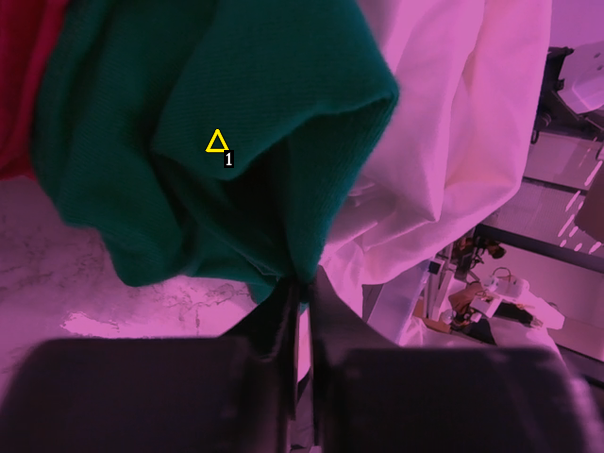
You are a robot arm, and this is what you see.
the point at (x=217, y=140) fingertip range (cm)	8.9
